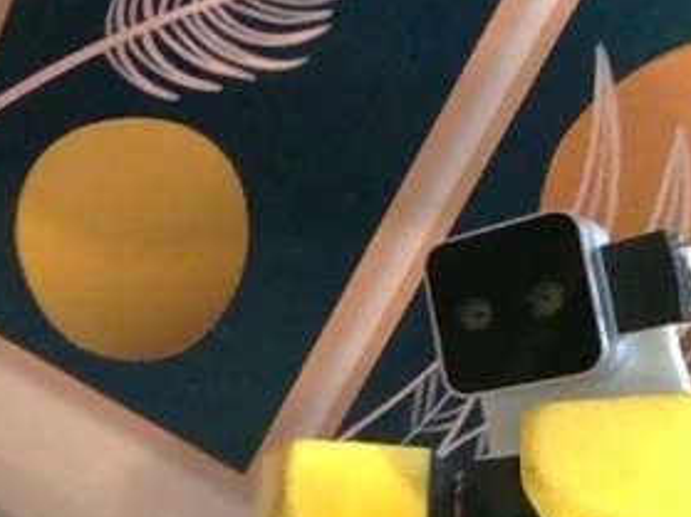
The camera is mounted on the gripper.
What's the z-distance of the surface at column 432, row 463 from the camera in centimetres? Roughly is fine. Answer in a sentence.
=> It's roughly 23 cm from the lens.
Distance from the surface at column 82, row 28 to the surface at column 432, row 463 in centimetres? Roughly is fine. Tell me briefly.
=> About 55 cm apart.
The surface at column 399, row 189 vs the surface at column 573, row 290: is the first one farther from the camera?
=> Yes
